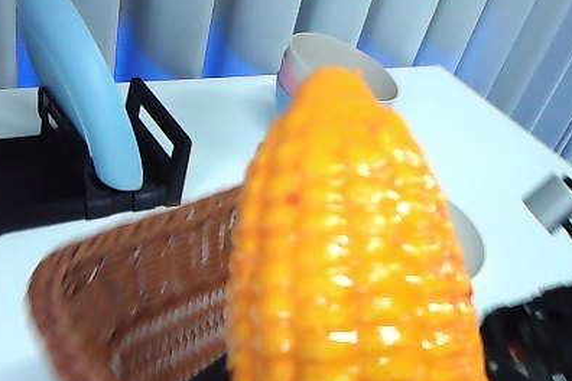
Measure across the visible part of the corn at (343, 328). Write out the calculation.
Actual size ≈ 3.9 cm
Opposite edges: (228, 336), (476, 319)
Size in pixels = √((476 − 228)² + (336 − 319)²) = 249 px
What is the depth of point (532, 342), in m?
0.373
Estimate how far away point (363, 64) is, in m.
0.843
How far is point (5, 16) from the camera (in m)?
0.694
